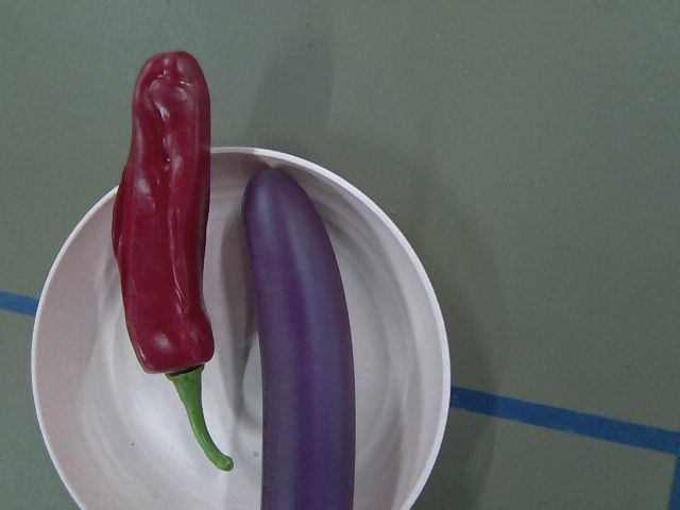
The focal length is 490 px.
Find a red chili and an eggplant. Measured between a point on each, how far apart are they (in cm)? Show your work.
Red chili: pixel (164, 190), depth ≈ 20.1 cm
Eggplant: pixel (301, 305), depth ≈ 20.2 cm
Difference across the image ≈ 7.3 cm
Depth difference = 20.2 - 20.1 = 0.1 cm
Straight-line distance = √(difference across the image² + depth difference²) = √(7.3² + 0.1²) = 7.3 cm
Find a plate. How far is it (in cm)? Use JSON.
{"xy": [123, 451], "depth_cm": 25.1}
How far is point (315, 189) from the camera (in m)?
0.221
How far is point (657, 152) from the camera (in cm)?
21.3
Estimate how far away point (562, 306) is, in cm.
22.0
